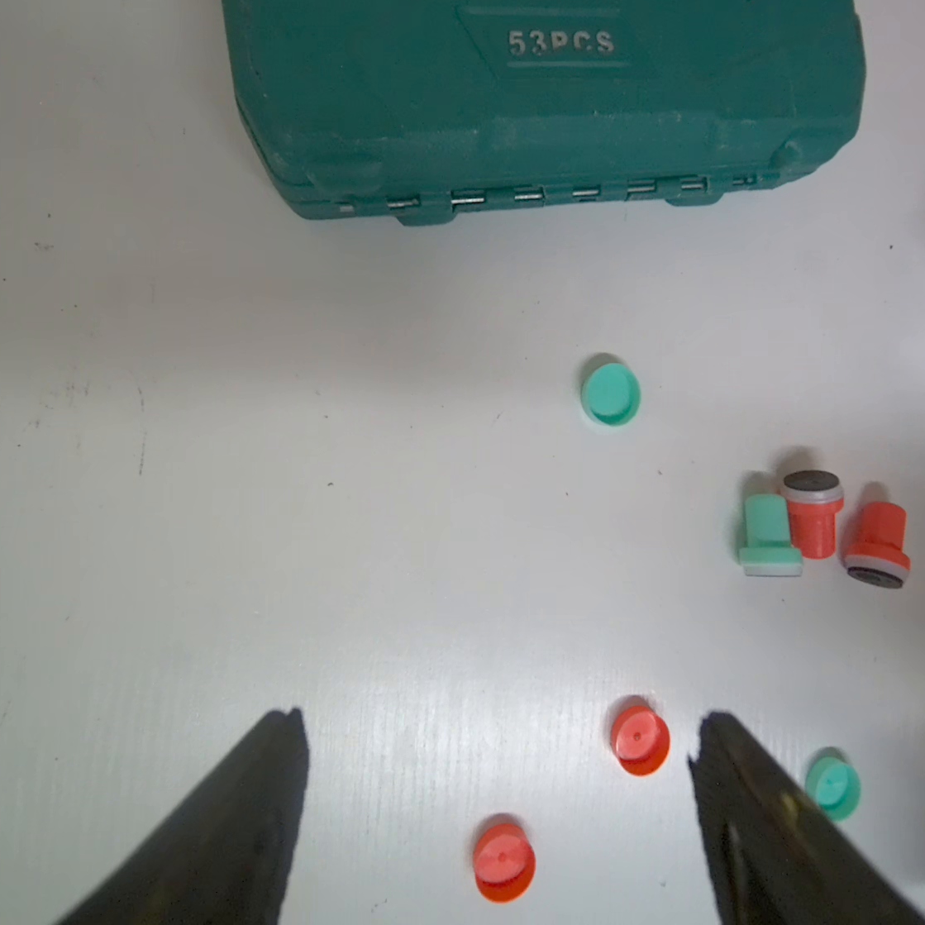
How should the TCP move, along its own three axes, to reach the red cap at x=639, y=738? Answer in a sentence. Shift 0.06 metres to the right, 0.14 metres down and 0.10 metres forward.
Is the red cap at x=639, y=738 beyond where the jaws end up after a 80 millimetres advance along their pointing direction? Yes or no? Yes.
